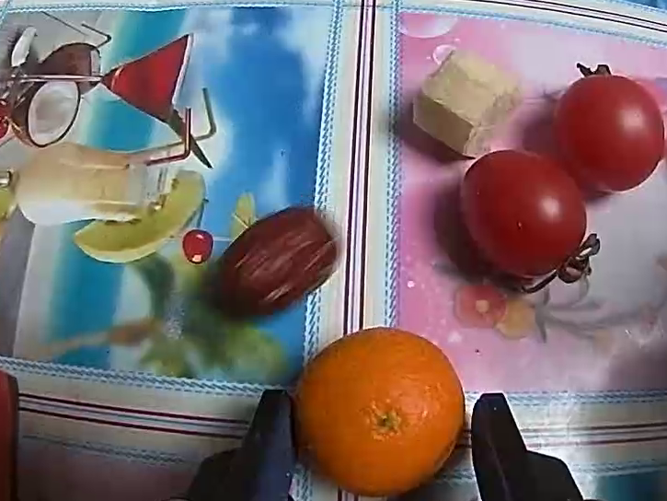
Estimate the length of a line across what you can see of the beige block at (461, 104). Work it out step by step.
Actual span ≈ 2.6 cm
Edges: (434, 142), (493, 63)
Span in the image = sqrt((493 - 434)^2 + (142 - 63)^2) = 99 px
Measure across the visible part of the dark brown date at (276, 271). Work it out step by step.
Actual span ≈ 2.1 cm
Edges: (243, 229), (300, 302)
Span in the image = sqrt((300 - 243)^2 + (302 - 229)^2) = 93 px
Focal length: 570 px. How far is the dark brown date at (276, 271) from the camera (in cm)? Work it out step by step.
Distance = focal length * actual span / span in the image = 570 * 2.1 / 93 = 12.9 cm
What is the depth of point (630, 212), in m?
0.152
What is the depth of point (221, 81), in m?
0.157
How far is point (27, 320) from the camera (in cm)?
12.8
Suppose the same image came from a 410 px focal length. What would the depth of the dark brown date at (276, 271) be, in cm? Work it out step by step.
Distance = focal length * actual span / span in the image = 410 * 2.1 / 93 = 9.3 cm
